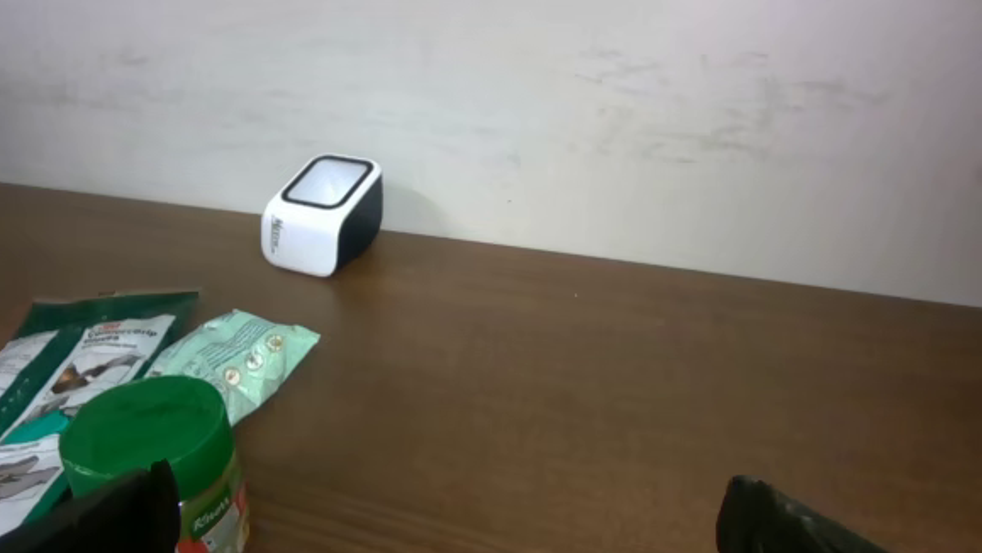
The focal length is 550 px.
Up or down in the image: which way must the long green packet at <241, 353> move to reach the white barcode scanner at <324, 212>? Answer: Up
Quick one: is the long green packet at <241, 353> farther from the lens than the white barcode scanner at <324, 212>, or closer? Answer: Closer
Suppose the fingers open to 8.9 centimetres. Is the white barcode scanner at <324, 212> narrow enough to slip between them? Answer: No
